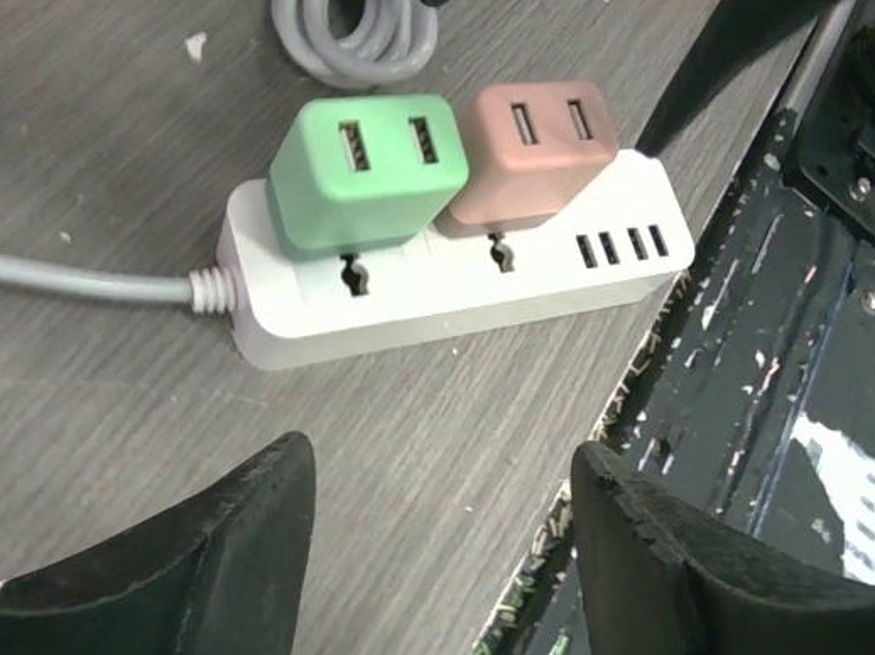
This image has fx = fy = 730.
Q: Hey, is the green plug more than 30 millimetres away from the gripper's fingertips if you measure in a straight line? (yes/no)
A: Yes
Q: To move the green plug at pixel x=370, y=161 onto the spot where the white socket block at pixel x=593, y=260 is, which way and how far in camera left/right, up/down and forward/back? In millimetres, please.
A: 66 millimetres to the right / 12 millimetres down / 75 millimetres forward
